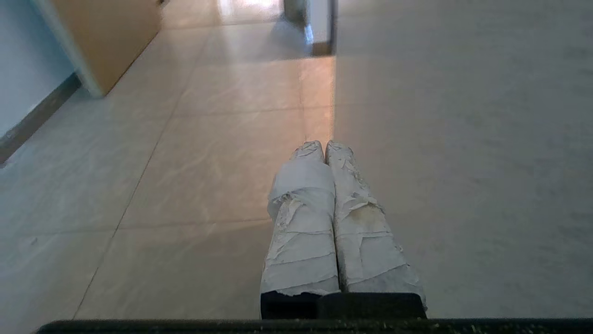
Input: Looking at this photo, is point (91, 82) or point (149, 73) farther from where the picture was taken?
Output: Point (149, 73).
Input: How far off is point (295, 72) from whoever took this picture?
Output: 5.4 feet.
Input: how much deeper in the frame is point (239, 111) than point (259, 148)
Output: 0.7 feet.
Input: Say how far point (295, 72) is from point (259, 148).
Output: 2.2 feet.
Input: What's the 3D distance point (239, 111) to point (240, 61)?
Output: 1.7 feet.
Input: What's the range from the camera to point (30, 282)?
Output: 2.7 feet.
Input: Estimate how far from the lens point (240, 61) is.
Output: 5.8 feet.
